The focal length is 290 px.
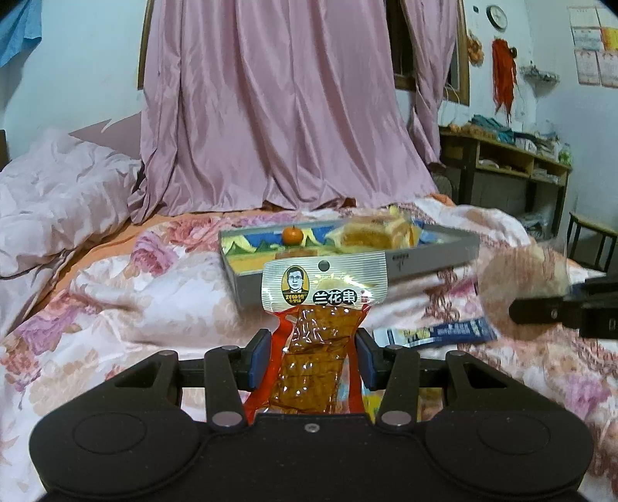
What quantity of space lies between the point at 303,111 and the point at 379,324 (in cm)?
86.6

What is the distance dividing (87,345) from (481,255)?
59.2 cm

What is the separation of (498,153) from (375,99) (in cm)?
78.2

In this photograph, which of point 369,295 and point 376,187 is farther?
point 376,187

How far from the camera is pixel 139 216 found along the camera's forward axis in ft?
2.600

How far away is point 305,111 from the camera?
0.939 m

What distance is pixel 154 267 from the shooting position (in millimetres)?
442

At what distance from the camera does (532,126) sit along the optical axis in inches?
59.70

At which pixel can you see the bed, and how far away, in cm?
(116, 309), 31.1 cm

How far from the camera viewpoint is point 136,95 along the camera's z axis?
96.4 centimetres

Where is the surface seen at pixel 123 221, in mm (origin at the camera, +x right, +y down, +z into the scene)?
(-573, -135, 736)

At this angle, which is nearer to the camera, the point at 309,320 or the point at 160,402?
the point at 160,402

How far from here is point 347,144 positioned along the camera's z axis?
1.002 meters

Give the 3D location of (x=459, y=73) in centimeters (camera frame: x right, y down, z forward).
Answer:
(88.5, -115.5, 127.8)

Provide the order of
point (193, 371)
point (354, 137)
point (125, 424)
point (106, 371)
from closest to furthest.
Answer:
point (125, 424)
point (193, 371)
point (106, 371)
point (354, 137)

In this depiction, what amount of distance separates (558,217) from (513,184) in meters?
0.442

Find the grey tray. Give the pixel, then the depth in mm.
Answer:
[436, 262], 348 mm

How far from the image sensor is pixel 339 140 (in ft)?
3.277

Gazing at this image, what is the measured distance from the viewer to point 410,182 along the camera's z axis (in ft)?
3.350
